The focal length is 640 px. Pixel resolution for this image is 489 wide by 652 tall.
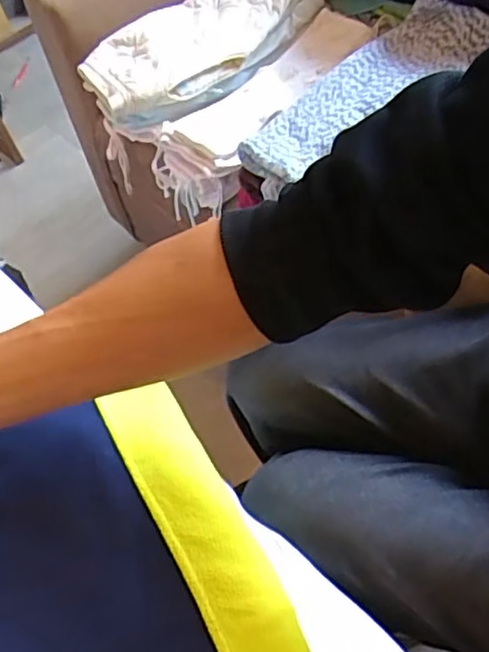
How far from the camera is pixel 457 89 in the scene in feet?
1.025

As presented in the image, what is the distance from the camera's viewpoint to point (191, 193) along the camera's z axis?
0.873 metres

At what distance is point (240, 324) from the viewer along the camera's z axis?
409 millimetres

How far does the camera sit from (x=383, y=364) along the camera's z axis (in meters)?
0.571

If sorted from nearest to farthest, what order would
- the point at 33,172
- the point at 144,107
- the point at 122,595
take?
1. the point at 122,595
2. the point at 144,107
3. the point at 33,172

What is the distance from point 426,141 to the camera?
30.3 cm

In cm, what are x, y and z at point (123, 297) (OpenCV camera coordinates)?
(-7.7, -1.9, 41.7)

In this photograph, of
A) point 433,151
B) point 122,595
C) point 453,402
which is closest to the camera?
point 433,151

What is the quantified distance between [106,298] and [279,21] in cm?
68.3

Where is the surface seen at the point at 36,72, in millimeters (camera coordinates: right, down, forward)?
(-543, -661, 1665)

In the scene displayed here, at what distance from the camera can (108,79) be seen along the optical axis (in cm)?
88.1

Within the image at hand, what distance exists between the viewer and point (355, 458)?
561 mm

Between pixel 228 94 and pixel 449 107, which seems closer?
pixel 449 107

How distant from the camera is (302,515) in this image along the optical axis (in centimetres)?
53.0

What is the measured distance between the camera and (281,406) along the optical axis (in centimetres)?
59.8

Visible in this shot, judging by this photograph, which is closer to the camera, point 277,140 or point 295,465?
point 295,465

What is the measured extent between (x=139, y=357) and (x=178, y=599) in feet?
0.543

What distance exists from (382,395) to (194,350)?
0.220 meters

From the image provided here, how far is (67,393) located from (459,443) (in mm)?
331

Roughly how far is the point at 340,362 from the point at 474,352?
117 mm

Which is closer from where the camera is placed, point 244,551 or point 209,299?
point 209,299

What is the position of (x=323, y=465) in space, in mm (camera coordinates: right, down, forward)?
(67, 117, 552)
